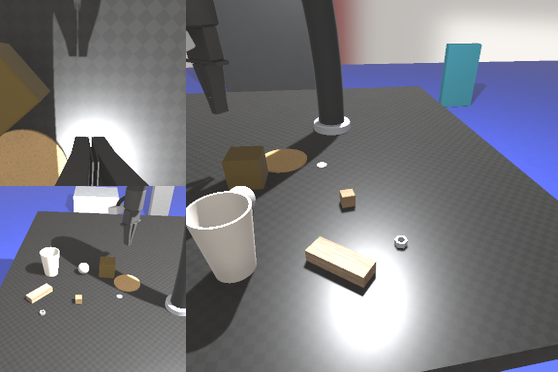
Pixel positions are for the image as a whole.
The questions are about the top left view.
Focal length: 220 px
Q: the camera and the coaster at (23, 167) less than 55 cm apart?
A: yes
Q: The spot at pixel (131, 137) is how far from the camera? Use centimeters. A rough figure will do. Reply in plain English.
A: I'd say 23 cm.
Q: Distance of the spot at pixel (185, 77) from the lens? Use centimeters. A rough figure will do. Reply in plain English.
A: About 22 cm from the camera.
